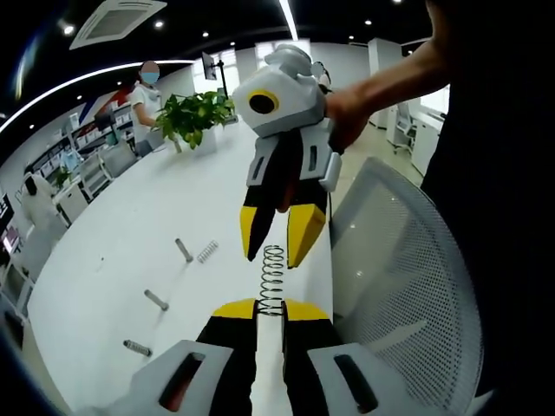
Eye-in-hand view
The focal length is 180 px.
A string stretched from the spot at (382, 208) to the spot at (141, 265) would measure 49 centimetres.
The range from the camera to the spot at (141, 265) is 33 centimetres.
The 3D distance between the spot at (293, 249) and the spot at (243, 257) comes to 22 centimetres.
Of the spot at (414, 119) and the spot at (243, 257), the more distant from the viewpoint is the spot at (414, 119).
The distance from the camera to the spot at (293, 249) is 13 centimetres.
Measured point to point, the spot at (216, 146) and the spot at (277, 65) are 85 centimetres apart.
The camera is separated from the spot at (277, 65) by 12 centimetres.
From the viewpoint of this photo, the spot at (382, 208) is 26 centimetres away.
